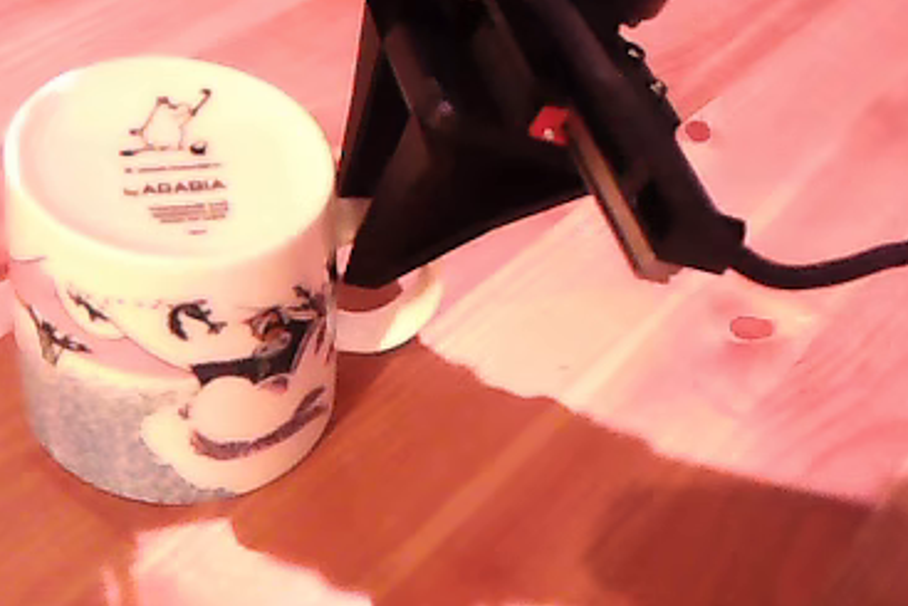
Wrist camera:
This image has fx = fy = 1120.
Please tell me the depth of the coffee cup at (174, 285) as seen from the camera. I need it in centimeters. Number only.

24.0

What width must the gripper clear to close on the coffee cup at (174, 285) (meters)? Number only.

0.098

